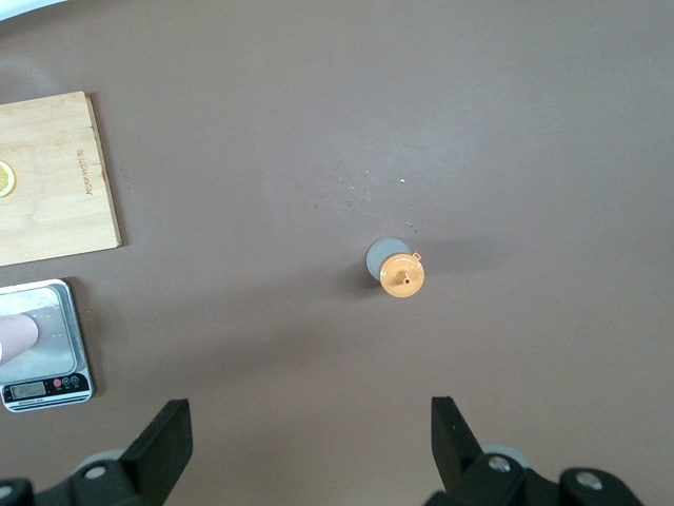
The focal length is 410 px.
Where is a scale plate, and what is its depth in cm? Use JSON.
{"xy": [47, 376], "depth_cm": 64.1}
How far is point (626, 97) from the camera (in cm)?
61.1
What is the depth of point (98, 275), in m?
0.656
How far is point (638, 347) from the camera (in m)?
0.653
